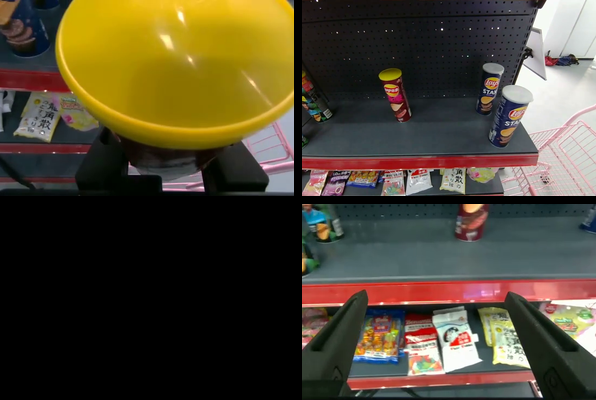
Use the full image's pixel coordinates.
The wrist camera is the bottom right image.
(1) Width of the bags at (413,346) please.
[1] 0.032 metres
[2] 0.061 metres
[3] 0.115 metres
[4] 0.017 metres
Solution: [3]
